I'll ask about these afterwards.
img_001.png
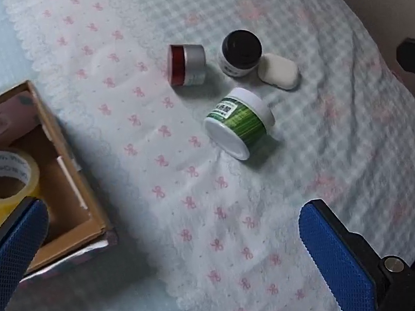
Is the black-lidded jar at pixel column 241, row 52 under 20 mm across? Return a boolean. False
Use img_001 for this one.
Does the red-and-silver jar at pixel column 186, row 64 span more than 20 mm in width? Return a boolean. True
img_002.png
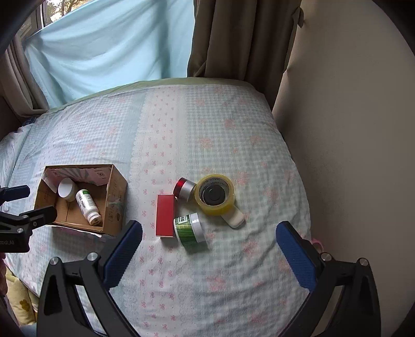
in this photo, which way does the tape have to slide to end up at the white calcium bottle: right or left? left
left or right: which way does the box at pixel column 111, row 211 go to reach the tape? right
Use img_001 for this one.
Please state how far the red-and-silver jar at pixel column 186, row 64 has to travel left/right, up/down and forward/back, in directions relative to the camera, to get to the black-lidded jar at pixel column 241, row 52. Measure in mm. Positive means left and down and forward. (-70, -19, 17)
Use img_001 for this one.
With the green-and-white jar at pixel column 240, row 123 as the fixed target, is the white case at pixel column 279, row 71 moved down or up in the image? down
